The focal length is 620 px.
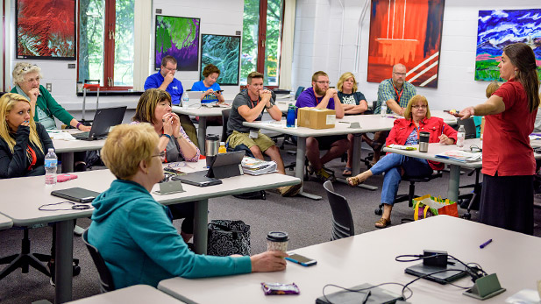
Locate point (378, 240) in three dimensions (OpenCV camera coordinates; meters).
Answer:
(0.47, 0.39, 2.70)

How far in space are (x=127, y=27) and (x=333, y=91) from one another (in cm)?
311

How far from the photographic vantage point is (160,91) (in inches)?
168

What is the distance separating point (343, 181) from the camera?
23.6 ft

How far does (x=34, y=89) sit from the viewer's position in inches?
207

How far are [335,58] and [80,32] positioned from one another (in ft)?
13.9

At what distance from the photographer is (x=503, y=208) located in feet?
12.2

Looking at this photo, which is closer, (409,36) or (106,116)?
(106,116)

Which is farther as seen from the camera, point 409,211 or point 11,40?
point 11,40

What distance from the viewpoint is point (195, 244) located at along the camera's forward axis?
12.2 feet

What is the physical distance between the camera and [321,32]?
10.2 m

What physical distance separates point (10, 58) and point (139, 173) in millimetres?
5771

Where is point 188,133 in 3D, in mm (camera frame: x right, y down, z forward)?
(-1026, -229, 7727)

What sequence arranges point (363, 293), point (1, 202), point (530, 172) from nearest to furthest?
point (363, 293)
point (1, 202)
point (530, 172)

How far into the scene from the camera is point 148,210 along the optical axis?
6.87ft

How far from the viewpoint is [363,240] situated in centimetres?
270

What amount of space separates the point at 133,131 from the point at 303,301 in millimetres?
832

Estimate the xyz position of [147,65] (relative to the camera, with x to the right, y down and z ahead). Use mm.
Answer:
(-1693, -1197, 8562)

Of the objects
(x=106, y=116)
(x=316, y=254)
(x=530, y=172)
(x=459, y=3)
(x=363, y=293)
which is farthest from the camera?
(x=459, y=3)

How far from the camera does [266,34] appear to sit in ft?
33.5

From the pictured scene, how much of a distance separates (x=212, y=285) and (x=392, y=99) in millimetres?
5863

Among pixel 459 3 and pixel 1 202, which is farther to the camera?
pixel 459 3

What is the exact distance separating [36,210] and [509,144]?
2618 millimetres
